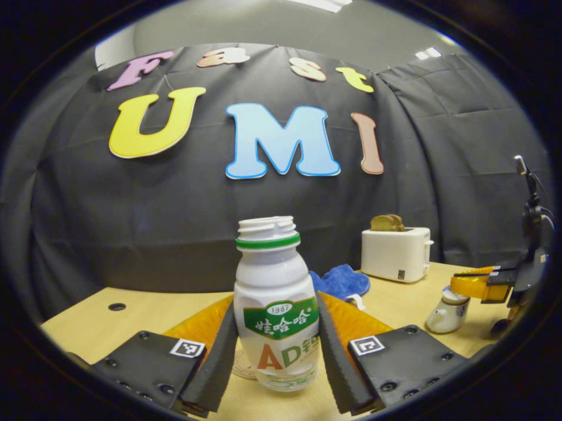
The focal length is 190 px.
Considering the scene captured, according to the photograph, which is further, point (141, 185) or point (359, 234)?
point (359, 234)

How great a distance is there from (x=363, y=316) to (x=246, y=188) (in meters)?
0.472

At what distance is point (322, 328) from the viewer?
0.086 m

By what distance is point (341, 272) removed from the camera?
20.25 inches

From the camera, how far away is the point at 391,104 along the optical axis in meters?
0.712

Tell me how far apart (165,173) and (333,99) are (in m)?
0.709

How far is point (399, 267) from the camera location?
0.433 meters

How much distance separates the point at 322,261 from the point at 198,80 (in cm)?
88.0

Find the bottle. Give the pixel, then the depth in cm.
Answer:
(276, 304), 8.6 cm

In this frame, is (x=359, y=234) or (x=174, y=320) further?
(x=359, y=234)

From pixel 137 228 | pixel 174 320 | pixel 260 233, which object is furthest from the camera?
pixel 137 228

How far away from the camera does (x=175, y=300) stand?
424mm

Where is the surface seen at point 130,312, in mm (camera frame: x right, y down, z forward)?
(-404, 313, 305)

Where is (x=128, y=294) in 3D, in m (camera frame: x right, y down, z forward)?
(-0.493, 0.311, 0.395)

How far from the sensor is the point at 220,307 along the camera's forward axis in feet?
0.339

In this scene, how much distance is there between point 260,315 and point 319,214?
0.499 meters

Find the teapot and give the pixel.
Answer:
(447, 314)

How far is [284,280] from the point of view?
92mm

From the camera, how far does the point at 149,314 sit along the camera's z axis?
12.84 inches
